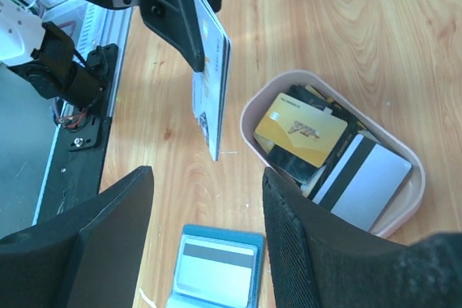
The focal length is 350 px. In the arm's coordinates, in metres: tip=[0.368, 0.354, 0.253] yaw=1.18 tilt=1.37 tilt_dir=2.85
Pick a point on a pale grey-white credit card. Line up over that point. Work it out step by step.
Pale grey-white credit card: at (210, 80)
Going straight down, the gripper lands at: (318, 249)
Error right in the image ≈ -0.008 m
Error up in the image ≈ 0.063 m
Image right, in the arm's axes = (cos(yaw), sin(yaw)) = (cos(1.18), sin(1.18)) = (0.381, 0.925)
Image up, in the arm's axes = (-sin(yaw), cos(yaw)) = (-0.925, 0.381)
Move = error right * image right + error up * image up = -0.008 * (0.381, 0.925) + 0.063 * (-0.925, 0.381) = (-0.061, 0.017) m
Target = tip + move = (0.368, 0.354) + (-0.061, 0.017) = (0.307, 0.371) m
Distance to move = sqrt((-0.061)^2 + 0.017^2) = 0.063 m
Already lined up (within 0.02 m)? 0.063 >= 0.02, so no
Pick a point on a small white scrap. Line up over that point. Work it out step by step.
Small white scrap: at (151, 303)
Going straight down, the gripper lands at: (318, 249)
Error right in the image ≈ -0.197 m
Error up in the image ≈ -0.046 m
Image right, in the arm's axes = (cos(yaw), sin(yaw)) = (cos(1.18), sin(1.18)) = (0.381, 0.925)
Image up, in the arm's axes = (-sin(yaw), cos(yaw)) = (-0.925, 0.381)
Move = error right * image right + error up * image up = -0.197 * (0.381, 0.925) + (-0.046) * (-0.925, 0.381) = (-0.033, -0.200) m
Target = tip + move = (0.368, 0.354) + (-0.033, -0.200) = (0.335, 0.154) m
Distance to move = sqrt((-0.033)^2 + (-0.200)^2) = 0.203 m
Already lined up (within 0.02 m)? 0.203 >= 0.02, so no
